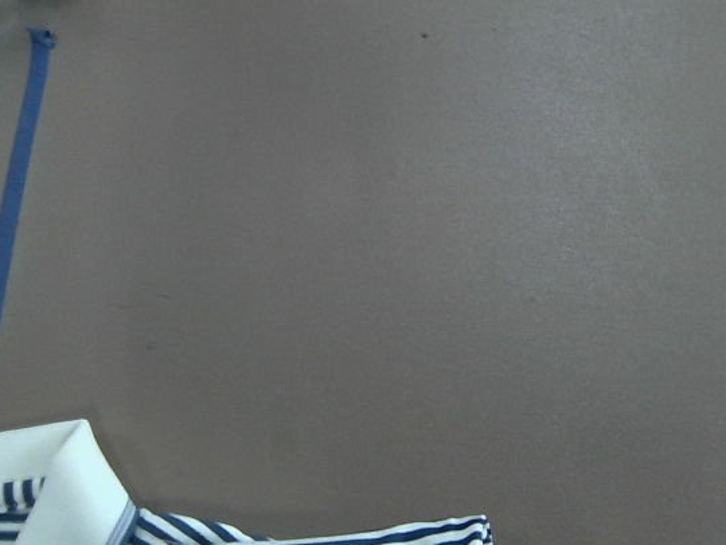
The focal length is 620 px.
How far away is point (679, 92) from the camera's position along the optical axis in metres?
0.253

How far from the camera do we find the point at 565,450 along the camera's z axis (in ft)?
0.714

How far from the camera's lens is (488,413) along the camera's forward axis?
0.225 metres

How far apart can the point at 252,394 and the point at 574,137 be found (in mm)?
164

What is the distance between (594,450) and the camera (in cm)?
21.7

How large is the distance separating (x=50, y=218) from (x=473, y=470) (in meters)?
0.208

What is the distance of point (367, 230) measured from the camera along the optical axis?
25.3 centimetres

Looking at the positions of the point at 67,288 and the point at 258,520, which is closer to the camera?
the point at 258,520

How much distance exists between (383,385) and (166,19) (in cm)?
20.4

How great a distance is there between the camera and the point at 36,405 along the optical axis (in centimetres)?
24.9

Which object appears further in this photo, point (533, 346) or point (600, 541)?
point (533, 346)

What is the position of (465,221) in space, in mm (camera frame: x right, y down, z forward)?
(41, -20, 248)

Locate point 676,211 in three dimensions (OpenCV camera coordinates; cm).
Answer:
(12.0, -2.3, 23.8)

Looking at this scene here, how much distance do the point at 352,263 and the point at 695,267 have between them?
0.423 feet

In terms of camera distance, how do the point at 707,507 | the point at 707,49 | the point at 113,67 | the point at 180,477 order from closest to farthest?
1. the point at 707,507
2. the point at 180,477
3. the point at 707,49
4. the point at 113,67

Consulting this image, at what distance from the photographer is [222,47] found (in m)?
0.289

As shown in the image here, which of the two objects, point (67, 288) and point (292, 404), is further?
point (67, 288)

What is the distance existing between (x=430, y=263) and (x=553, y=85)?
0.093 metres

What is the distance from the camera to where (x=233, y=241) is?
10.20 inches

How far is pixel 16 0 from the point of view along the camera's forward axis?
0.315 meters

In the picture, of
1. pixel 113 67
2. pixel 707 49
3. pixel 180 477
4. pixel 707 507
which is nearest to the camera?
pixel 707 507

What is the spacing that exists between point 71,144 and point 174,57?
62mm

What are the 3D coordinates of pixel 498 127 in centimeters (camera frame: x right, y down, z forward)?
(5.6, -6.0, 25.9)
